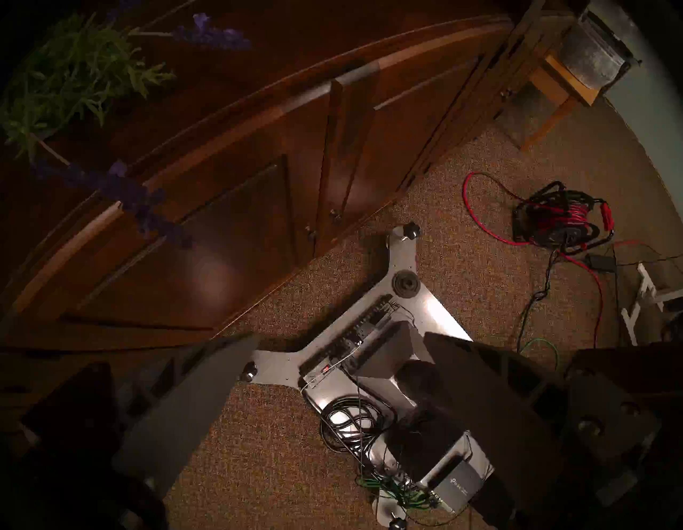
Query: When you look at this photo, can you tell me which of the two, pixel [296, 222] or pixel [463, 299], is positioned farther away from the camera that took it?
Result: That's pixel [463, 299].
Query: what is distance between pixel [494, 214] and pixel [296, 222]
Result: I'd say 103.6 centimetres.
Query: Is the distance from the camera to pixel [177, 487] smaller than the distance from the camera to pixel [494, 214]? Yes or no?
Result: Yes
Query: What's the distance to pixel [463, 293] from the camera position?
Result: Close to 101.2 centimetres.
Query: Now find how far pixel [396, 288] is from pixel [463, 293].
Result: About 33.1 centimetres apart.
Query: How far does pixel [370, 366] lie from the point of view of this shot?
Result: I'd estimate 75.7 centimetres.
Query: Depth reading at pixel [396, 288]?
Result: Roughly 87.8 centimetres.
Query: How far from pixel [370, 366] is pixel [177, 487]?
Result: That's roughly 80.5 centimetres.
